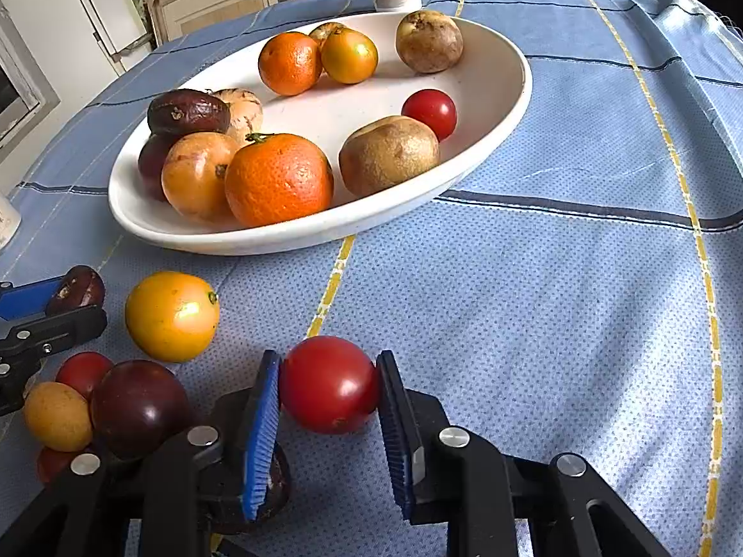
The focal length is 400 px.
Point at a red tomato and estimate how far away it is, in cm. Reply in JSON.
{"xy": [328, 379], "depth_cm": 10.9}
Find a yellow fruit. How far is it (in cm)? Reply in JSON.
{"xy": [172, 313], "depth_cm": 13.7}
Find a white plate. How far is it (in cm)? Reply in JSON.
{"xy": [489, 84], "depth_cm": 19.5}
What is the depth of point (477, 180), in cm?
17.4
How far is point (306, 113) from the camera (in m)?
0.251
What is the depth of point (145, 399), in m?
0.118
